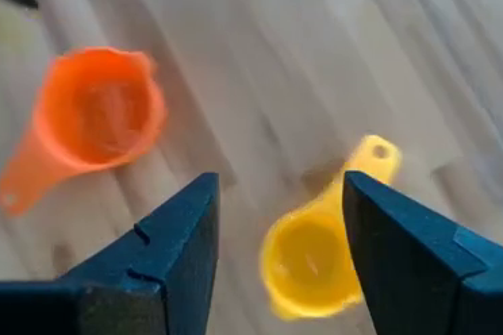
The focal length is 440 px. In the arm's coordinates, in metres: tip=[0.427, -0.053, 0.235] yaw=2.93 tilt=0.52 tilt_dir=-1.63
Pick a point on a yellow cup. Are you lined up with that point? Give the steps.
Yellow cup: pixel (307, 266)
Spot straight below the gripper: (285, 184)
Offset right in the image ≈ 0.016 m
Offset up in the image ≈ -0.062 m
Image right, in the arm's axes = (cos(yaw), sin(yaw)) = (cos(2.93), sin(2.93)) = (-0.978, 0.210)
Image up, in the arm's axes = (-sin(yaw), cos(yaw)) = (-0.210, -0.978)
Move = offset right × image right + offset up × image up = 0.016 × (-0.978, 0.210) + (-0.062) × (-0.210, -0.978) = (-0.003, 0.064) m
New position = tip + move = (0.427, -0.053) + (-0.003, 0.064) = (0.424, 0.011) m
Distance to move = √((-0.003)² + 0.064²) = 0.064 m
Lined up (within 0.02 m)? 0.064 ≥ 0.02, so no
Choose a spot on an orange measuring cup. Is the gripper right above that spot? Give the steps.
Orange measuring cup: pixel (99, 112)
Spot straight below the gripper: (285, 184)
Offset right in the image ≈ -0.149 m
Offset up in the image ≈ 0.058 m
Image right, in the arm's axes = (cos(yaw), sin(yaw)) = (cos(2.93), sin(2.93)) = (-0.978, 0.210)
Image up, in the arm's axes = (-sin(yaw), cos(yaw)) = (-0.210, -0.978)
Move = offset right × image right + offset up × image up = -0.149 × (-0.978, 0.210) + 0.058 × (-0.210, -0.978) = (0.134, -0.088) m
New position = tip + move = (0.427, -0.053) + (0.134, -0.088) = (0.561, -0.141) m
Distance to move = √(0.134² + (-0.088)²) = 0.160 m
Lined up (within 0.02 m)? 0.160 ≥ 0.02, so no
